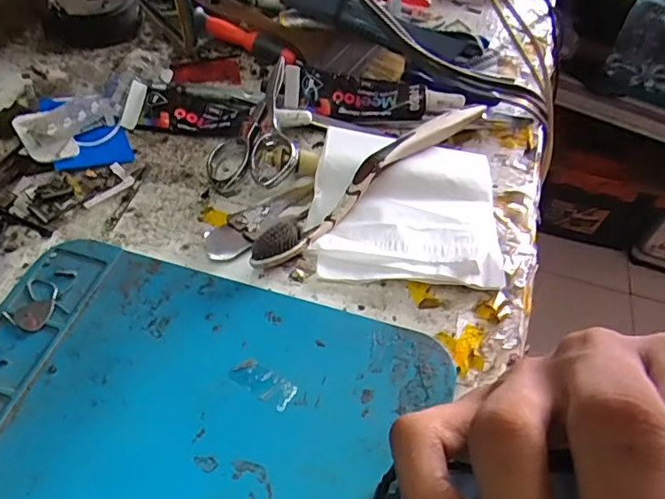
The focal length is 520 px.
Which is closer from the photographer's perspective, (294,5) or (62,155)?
(62,155)

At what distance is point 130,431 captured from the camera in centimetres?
20.4

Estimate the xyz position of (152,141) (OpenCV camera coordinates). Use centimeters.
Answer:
(-10.5, -6.3, 31.0)

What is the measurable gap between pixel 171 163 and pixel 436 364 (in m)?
0.183

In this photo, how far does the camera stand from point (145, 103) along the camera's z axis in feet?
1.042

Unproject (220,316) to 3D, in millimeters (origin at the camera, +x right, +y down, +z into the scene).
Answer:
(-50, 30, 237)

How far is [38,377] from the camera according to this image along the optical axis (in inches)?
8.44

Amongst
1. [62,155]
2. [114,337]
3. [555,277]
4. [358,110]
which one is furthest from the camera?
[555,277]

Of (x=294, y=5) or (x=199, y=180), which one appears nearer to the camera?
(x=199, y=180)

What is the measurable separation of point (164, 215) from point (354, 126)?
12.7 cm

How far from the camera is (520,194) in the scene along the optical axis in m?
0.297

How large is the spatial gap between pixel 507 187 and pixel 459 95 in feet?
0.217

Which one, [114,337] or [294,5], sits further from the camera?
[294,5]

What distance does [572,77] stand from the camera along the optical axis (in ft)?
3.348

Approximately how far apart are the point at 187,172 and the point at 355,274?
0.116m

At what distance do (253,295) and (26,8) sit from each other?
0.294m

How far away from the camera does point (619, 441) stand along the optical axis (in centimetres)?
9.3

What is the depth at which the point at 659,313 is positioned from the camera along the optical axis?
1.286 m

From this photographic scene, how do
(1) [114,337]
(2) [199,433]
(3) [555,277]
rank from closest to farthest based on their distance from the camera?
(2) [199,433], (1) [114,337], (3) [555,277]

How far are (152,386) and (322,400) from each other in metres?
0.069

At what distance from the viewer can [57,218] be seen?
0.881ft

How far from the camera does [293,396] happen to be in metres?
0.216

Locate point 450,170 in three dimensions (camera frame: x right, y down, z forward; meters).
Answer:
(0.065, -0.044, 0.289)
